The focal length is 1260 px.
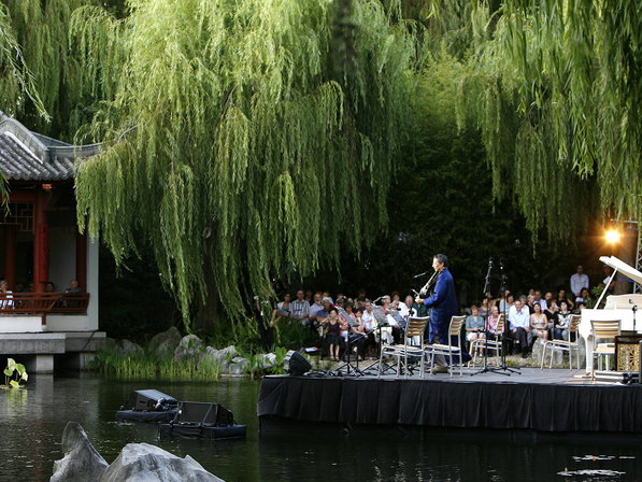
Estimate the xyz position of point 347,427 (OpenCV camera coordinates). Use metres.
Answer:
(0.32, 2.26, 15.22)

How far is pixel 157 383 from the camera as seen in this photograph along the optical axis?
22.2 metres

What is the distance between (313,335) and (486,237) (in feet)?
14.6

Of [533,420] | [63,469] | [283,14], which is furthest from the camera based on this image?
[283,14]

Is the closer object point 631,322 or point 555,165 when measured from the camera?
point 631,322

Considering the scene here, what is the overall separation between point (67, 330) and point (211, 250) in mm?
4110

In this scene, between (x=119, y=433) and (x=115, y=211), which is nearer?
(x=119, y=433)

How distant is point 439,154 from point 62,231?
8335mm

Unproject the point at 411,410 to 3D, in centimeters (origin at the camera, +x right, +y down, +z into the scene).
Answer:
(106, 198, 1476)

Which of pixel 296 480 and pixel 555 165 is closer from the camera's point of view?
pixel 296 480

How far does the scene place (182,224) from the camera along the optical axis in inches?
865

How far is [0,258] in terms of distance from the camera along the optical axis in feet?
92.3

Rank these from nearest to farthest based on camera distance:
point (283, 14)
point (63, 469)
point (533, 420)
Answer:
1. point (63, 469)
2. point (533, 420)
3. point (283, 14)

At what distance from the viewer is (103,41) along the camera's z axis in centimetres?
2425

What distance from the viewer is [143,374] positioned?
24.0 m

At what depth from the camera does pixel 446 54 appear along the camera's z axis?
26.2m

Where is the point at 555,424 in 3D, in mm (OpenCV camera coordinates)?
(2632, 2060, 14210)

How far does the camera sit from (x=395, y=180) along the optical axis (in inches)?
986

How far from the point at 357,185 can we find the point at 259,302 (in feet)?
9.57

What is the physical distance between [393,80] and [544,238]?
5981 millimetres

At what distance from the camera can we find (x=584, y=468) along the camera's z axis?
479 inches

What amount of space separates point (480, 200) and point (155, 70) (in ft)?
25.9

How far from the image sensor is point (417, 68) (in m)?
26.6
